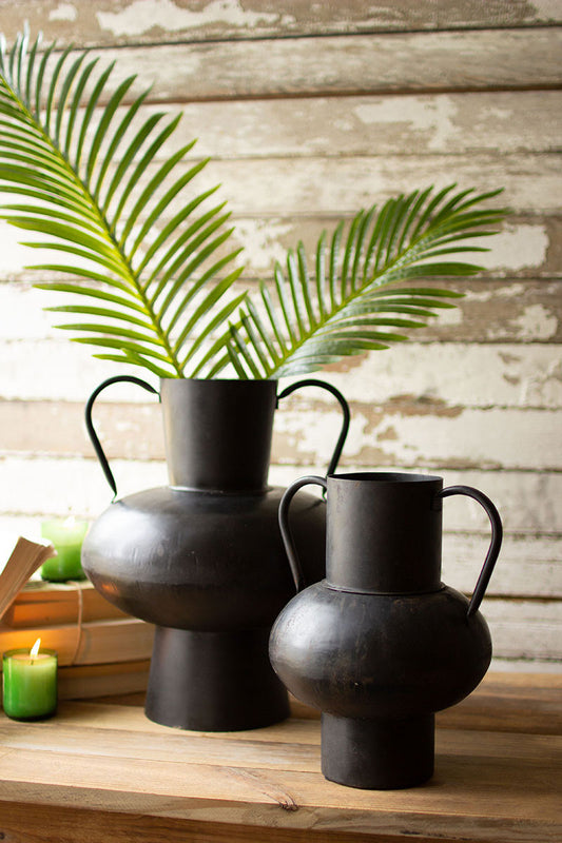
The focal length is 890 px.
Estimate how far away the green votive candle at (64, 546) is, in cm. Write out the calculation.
Edge pixels: (64, 518), (64, 583)
Physical span ≈ 9.3 cm
Span in the image = 583 - 518 = 65 px
Depth = focal length · physical span / span in the image = 890 · 9.3 / 65 = 127.3 cm
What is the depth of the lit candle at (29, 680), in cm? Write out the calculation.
Edge pixels: (37, 638), (37, 720)
Physical span ≈ 10.1 cm
Span in the image = 720 - 638 = 82 px
Depth = focal length · physical span / span in the image = 890 · 10.1 / 82 = 109.6 cm
